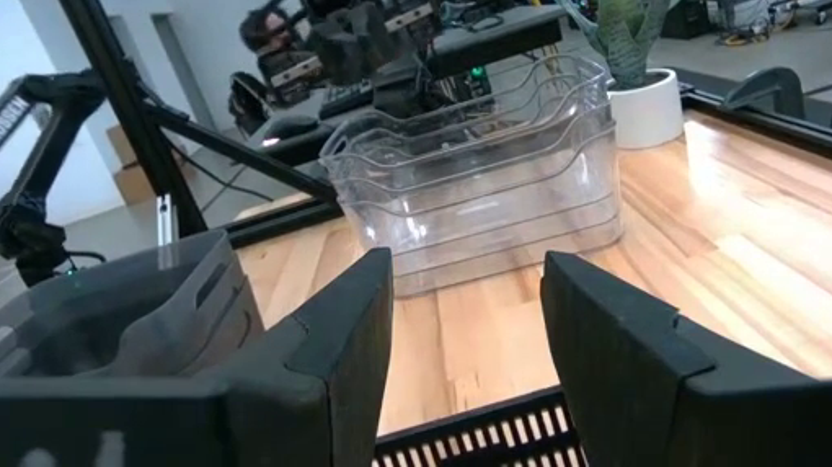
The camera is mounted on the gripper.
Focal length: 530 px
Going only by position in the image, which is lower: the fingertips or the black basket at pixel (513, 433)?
the black basket at pixel (513, 433)
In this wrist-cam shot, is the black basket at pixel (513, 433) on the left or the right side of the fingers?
right
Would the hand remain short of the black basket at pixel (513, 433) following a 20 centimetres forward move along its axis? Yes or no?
no
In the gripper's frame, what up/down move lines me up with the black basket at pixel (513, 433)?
15.5 centimetres down
